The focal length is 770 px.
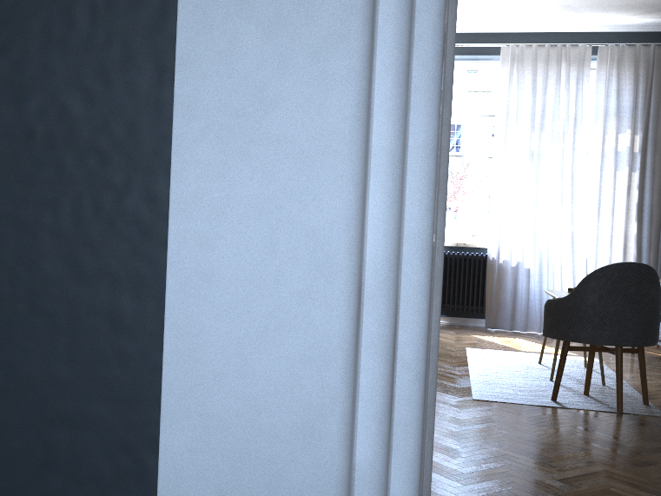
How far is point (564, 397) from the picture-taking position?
14.8 feet

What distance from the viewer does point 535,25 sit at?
25.3ft

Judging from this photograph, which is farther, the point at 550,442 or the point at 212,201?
the point at 550,442

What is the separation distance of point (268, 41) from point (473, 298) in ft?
24.9

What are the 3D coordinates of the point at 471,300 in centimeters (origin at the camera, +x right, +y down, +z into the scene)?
(139, 52, 773)

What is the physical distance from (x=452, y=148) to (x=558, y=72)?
126 centimetres

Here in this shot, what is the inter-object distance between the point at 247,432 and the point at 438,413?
3745 millimetres

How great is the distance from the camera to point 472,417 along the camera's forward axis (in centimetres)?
390

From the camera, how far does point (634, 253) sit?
747 centimetres

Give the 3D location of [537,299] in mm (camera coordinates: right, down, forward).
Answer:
(1988, 495, 7547)

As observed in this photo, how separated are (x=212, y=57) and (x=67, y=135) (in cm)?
9

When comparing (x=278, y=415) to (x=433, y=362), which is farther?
(x=433, y=362)

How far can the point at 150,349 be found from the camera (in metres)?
0.34

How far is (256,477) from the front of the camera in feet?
1.00

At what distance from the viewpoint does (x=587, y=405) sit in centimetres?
434

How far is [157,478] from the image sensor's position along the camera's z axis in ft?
1.13

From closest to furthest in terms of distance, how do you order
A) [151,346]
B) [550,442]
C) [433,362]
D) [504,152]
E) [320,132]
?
[320,132] < [151,346] < [433,362] < [550,442] < [504,152]

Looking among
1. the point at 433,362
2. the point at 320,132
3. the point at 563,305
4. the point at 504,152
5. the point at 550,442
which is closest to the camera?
the point at 320,132

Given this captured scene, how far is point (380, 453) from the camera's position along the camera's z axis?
313mm

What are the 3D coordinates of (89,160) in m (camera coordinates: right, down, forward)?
(-0.11, -0.04, 0.35)

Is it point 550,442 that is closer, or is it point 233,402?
point 233,402

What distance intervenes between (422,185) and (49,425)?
0.66 feet

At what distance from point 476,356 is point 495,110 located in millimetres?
3138
